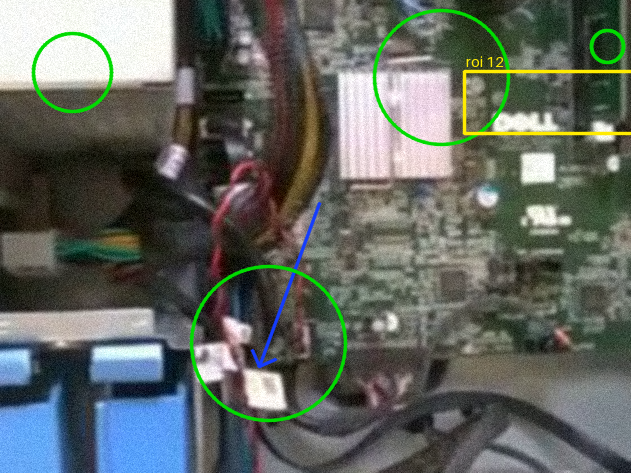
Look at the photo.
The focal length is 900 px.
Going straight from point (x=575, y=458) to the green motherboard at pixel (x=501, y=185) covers 11.8 cm.
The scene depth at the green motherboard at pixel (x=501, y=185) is 36.6 cm.
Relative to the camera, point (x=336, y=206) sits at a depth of 35.2 cm.
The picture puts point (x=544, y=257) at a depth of 36.5 cm.
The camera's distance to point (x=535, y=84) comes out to 36.9 cm.
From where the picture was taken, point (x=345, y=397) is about 35.7 cm away.
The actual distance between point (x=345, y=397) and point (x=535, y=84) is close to 14.5 cm.
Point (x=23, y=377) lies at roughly 19.6 cm from the camera.
